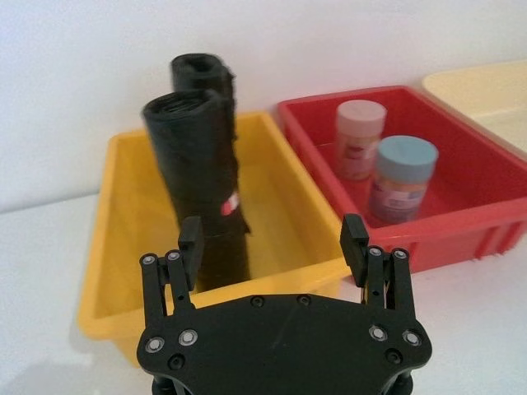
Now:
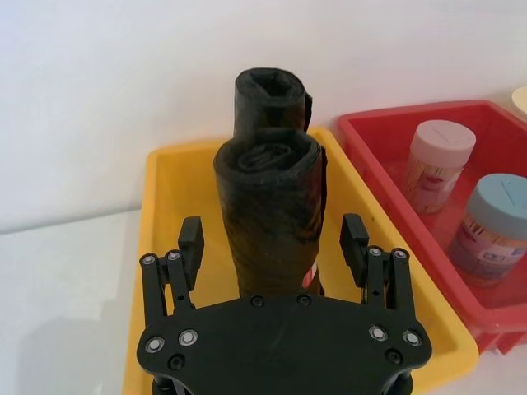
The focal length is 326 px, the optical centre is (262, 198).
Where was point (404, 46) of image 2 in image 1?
[326, 40]
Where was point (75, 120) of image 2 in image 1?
[40, 108]
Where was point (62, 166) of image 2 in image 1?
[30, 151]
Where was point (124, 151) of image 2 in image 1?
[87, 137]
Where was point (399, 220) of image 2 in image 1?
[319, 176]
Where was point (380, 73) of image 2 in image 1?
[308, 63]
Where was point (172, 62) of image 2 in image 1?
[124, 56]
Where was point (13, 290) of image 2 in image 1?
out of view
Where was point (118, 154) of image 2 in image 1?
[81, 139]
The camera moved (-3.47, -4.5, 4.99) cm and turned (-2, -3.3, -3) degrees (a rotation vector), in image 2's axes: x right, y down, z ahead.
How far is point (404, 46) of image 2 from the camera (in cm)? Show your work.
Same point in image 1: (326, 40)
Lens distortion: small
With the camera's turn undone = (326, 40) rotated by (2, 3.3, 3) degrees = (356, 28)
Shift in x = 356 - 404 = -48 px
Pixels from centre = 356 - 262 = 94 px
Depth = (focal length * move right - pixels from centre * move ahead) / shift = (326 * (-3.47) - 94 * 4.99) / (-48) = (-1131.22 - 469.06) / (-48) = -1600.28 / (-48) = 33.3 cm
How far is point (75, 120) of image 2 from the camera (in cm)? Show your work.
Same point in image 1: (40, 108)
Lens distortion: small
With the camera's turn undone = (40, 108) rotated by (2, 3.3, 3) degrees = (69, 88)
Shift in y = 88 - 120 = -32 px
Pixels from centre = 88 - 198 = -110 px
Depth = (focal length * move down - pixels from centre * move ahead) / shift = (326 * (-4.5) - (-110) * 4.99) / (-32) = (-1467 - (-548.9)) / (-32) = -918.1 / (-32) = 28.7 cm
